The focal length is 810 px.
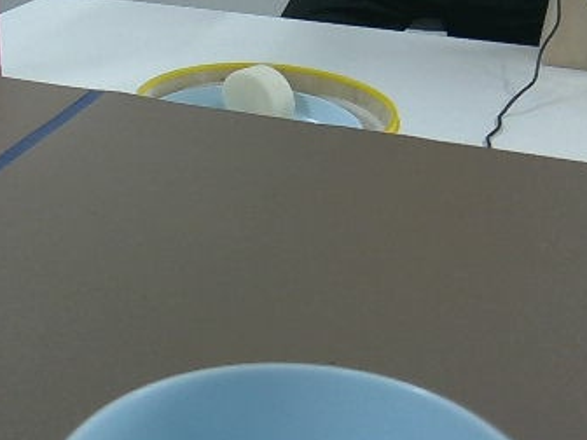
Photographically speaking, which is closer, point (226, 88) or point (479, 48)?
point (226, 88)

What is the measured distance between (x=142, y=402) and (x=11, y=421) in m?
0.102

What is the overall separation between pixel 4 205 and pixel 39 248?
4.9cm

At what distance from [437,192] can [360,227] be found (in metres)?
0.065

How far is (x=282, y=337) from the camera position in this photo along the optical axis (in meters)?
0.315

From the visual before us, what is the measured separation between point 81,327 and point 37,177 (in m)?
0.141

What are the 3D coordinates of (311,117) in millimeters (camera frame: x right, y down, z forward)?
(16, -91, 727)

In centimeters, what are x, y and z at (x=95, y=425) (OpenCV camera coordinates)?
(-4.3, 4.5, 17.3)

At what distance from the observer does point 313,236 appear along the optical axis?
389 mm

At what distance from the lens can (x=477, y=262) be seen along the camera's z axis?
380mm

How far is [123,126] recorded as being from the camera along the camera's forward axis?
494 mm

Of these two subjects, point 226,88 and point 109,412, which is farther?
point 226,88

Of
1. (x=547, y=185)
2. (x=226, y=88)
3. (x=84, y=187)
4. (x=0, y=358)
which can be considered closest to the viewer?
(x=0, y=358)

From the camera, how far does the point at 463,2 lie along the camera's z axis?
4.568 feet

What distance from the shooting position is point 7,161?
43.8 centimetres

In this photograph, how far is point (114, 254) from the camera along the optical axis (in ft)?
1.179

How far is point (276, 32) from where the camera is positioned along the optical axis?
111.8cm

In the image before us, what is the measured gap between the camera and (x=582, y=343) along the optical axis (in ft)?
1.083

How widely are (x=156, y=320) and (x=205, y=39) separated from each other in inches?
31.38

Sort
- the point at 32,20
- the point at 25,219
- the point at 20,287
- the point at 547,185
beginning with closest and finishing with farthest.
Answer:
the point at 20,287 → the point at 25,219 → the point at 547,185 → the point at 32,20

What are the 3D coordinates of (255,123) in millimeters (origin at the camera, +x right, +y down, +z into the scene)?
(-24, -62, 516)

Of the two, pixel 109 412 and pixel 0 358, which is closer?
pixel 109 412

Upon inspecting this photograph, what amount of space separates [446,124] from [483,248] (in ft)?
1.553
